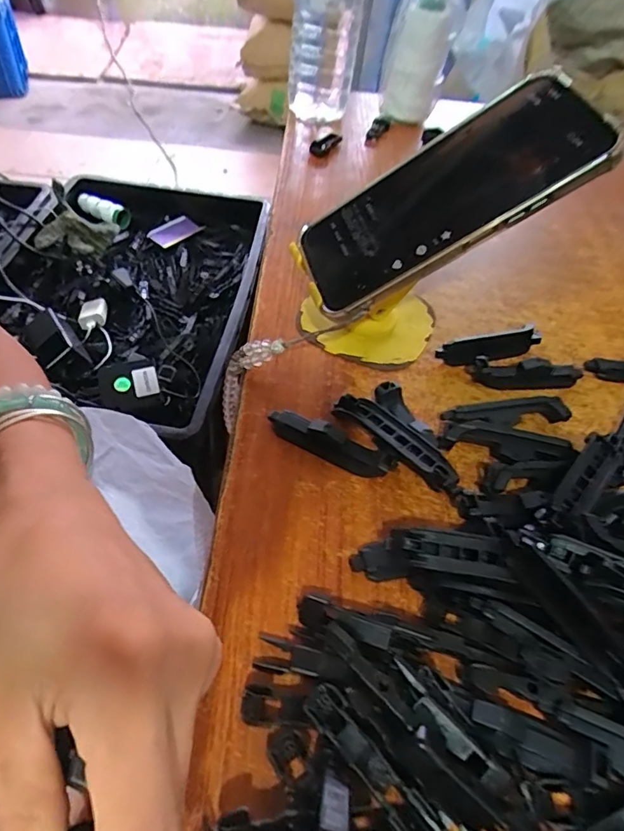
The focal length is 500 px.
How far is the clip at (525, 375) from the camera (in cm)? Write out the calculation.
Edge pixels: (468, 373), (582, 373)
Actual size ≈ 7.5 cm
Size in the image = 582 - 468 = 114 px
Depth = focal length * actual size / size in the image = 500 * 7.5 / 114 = 32.9 cm
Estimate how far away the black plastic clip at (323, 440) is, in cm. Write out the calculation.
Edge pixels: (270, 413), (388, 472)
Actual size ≈ 7.5 cm
Size in the image = sqrt((388 - 270)^2 + (472 - 413)^2) = 132 px
Depth = focal length * actual size / size in the image = 500 * 7.5 / 132 = 28.4 cm
